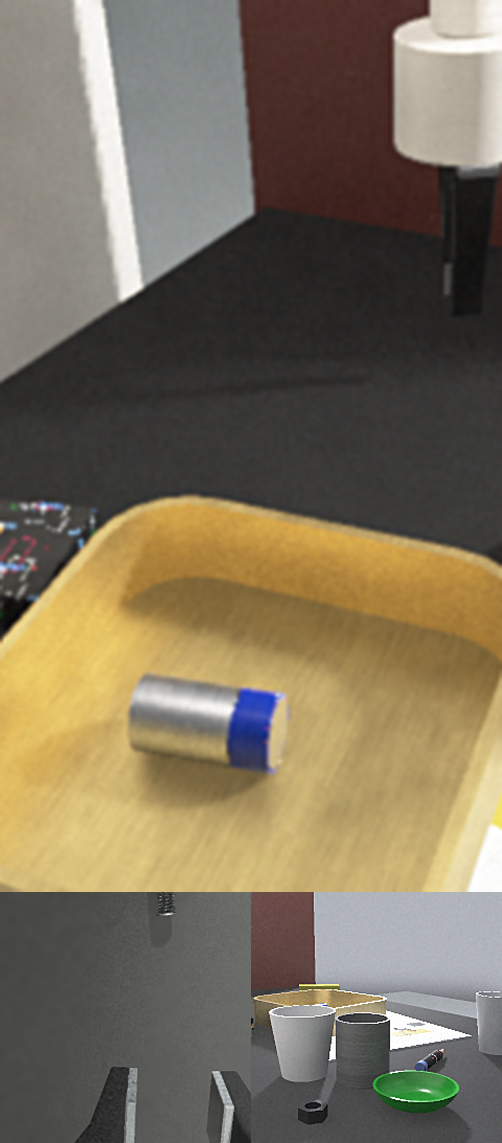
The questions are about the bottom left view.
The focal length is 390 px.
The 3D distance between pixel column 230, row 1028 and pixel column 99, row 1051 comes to 5.6 cm.
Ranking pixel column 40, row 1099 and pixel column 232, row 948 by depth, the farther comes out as pixel column 40, row 1099.
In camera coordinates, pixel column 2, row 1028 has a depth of 16.6 cm.
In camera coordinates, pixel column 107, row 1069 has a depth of 16.9 cm.
